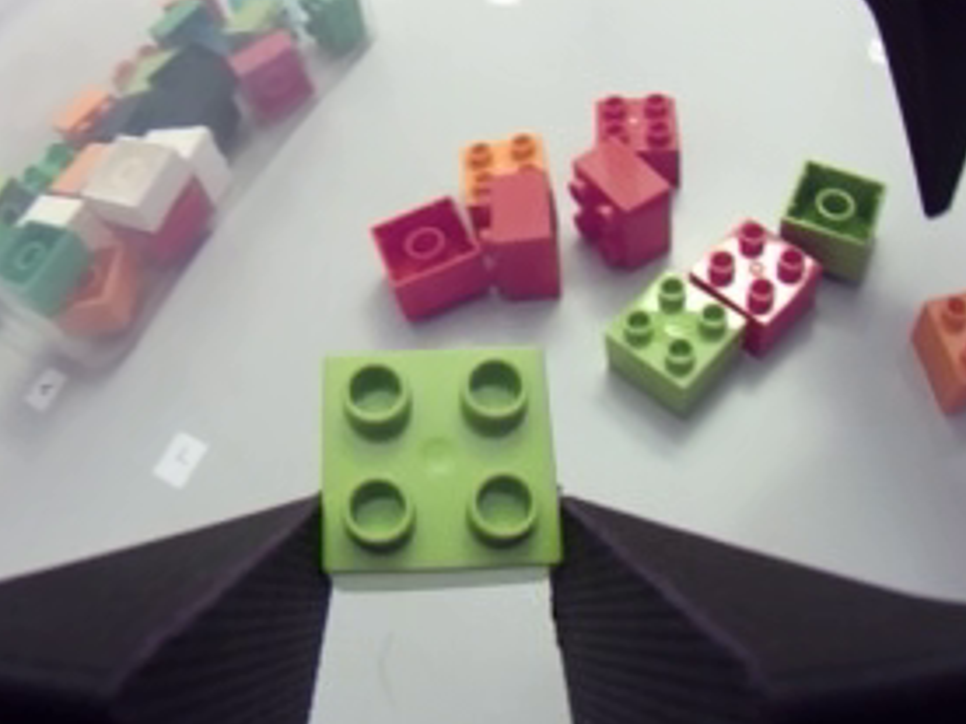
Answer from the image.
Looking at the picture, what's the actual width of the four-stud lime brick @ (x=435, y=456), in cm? Around 3.0cm across.
